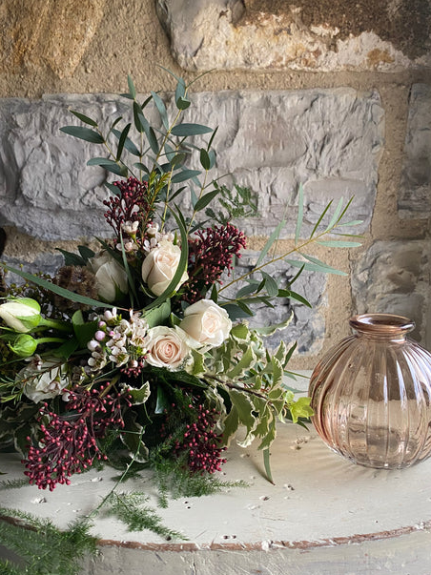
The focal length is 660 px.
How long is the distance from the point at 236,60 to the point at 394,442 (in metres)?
0.62

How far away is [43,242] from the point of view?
41.4 inches

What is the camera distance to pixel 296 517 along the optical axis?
1.88 feet

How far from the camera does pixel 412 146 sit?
1.02 meters

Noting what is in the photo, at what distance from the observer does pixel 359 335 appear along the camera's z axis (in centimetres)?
68

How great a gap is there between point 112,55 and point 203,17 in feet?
0.48

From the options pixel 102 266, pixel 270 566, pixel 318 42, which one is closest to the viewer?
pixel 270 566

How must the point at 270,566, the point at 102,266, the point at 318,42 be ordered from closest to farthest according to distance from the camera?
the point at 270,566, the point at 102,266, the point at 318,42

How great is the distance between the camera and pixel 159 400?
2.18ft

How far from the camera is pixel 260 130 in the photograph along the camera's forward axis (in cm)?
101

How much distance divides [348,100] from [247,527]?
68 centimetres

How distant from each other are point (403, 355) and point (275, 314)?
0.42 meters

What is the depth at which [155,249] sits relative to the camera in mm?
669

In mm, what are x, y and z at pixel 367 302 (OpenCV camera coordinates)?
(248, 25, 1071)

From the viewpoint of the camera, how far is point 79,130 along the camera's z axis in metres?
0.77

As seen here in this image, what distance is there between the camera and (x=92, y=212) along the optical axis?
1031 millimetres

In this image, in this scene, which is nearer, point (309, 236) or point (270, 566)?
point (270, 566)

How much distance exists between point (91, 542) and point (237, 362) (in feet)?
0.77

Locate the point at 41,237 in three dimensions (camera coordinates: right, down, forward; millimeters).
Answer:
(-275, -78, 1047)

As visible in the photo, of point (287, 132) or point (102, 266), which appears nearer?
point (102, 266)

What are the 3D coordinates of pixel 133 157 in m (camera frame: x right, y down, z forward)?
(-0.12, -0.20, 1.01)

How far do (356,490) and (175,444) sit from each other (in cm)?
18

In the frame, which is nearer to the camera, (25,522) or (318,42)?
(25,522)
